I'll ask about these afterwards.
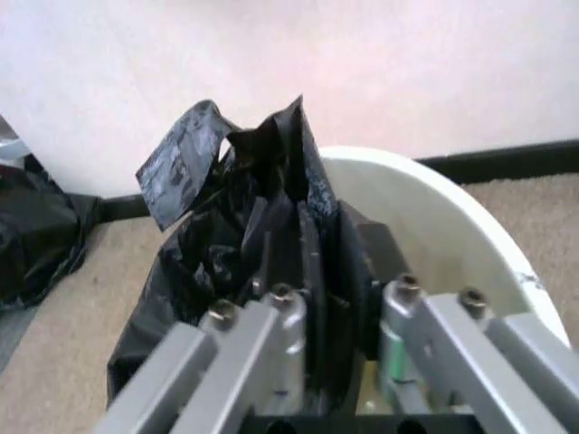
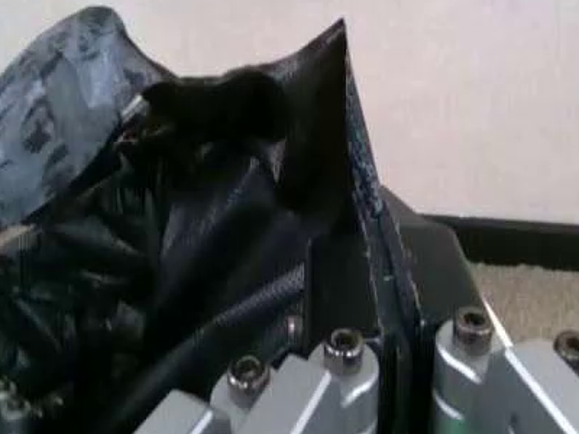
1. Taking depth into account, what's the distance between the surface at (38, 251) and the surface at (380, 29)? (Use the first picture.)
The distance is about 0.738 m.
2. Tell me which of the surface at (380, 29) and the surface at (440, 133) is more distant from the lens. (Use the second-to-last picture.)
the surface at (440, 133)
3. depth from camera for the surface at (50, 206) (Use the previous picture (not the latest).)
0.650 m from the camera.
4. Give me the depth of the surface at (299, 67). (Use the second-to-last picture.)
Somewhere near 0.448 m.
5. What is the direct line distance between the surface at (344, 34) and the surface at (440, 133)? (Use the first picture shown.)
Just about 0.199 m.
